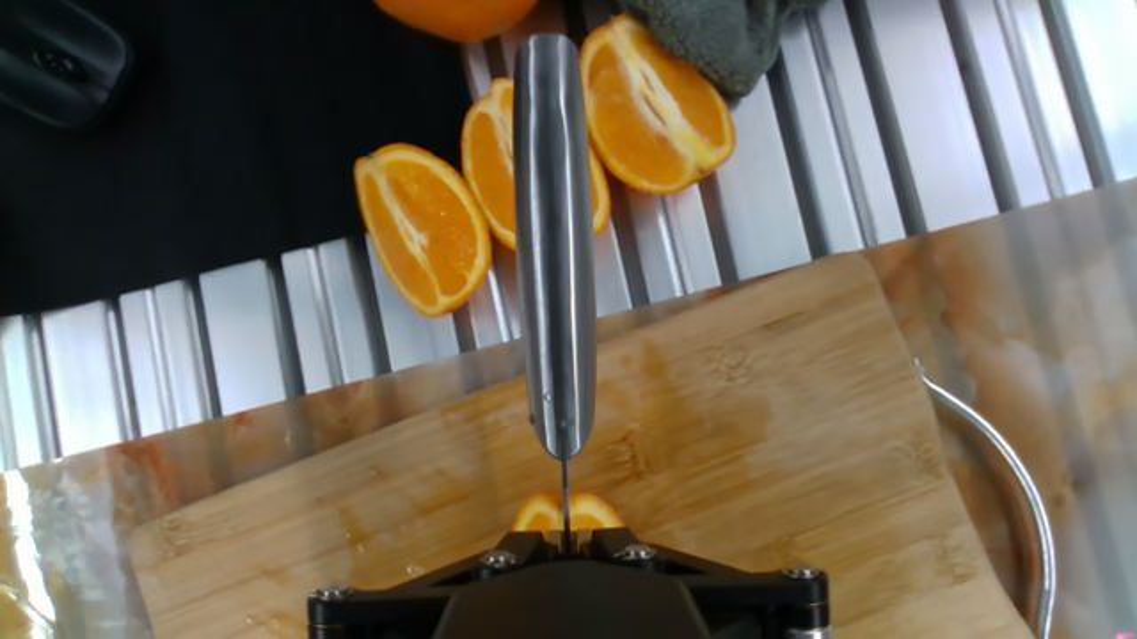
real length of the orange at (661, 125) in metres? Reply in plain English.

At full length, the orange at (661, 125) measures close to 0.074 m.

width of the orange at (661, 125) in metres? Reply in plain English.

The orange at (661, 125) is approximately 0.051 m in width.

